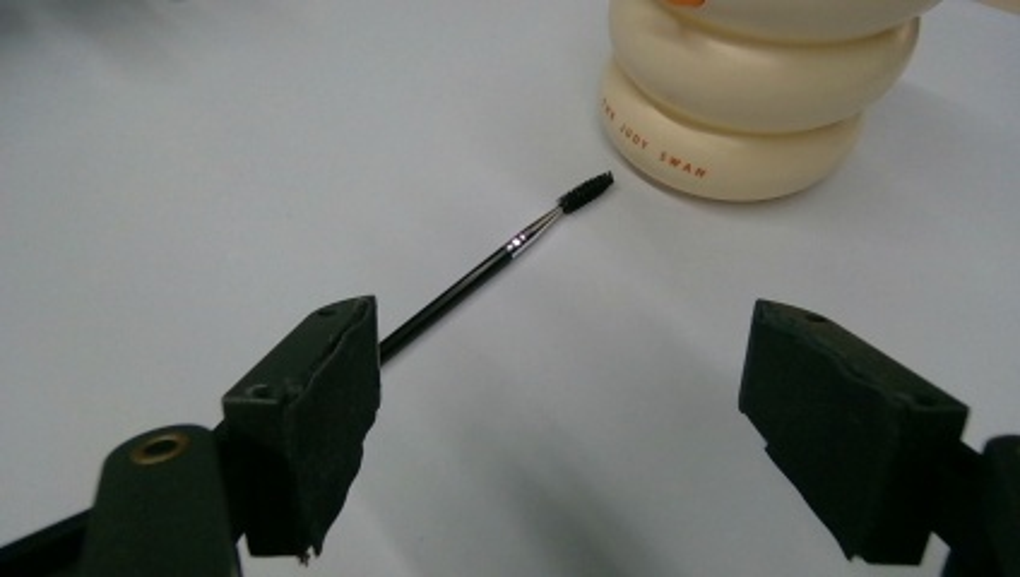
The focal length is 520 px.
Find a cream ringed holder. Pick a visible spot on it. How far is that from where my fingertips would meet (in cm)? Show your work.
Where the fingertips would meet: at (549, 328), depth ≈ 11.2 cm
Cream ringed holder: at (754, 114), depth ≈ 16.2 cm
Ahead = object depth - fingertip depth = 16.2 - 11.2 = 5.0 cm
Right of the fingertips ≈ 6.8 cm
Down from the fingertips ≈ -6.3 cm
Straight-line distance = √(ahead² + right² + down²) = √(5.0² + 6.8² + (-6.3)²) = 10.5 cm
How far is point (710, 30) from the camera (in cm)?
15.2
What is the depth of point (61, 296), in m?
0.191
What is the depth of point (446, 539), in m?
0.140
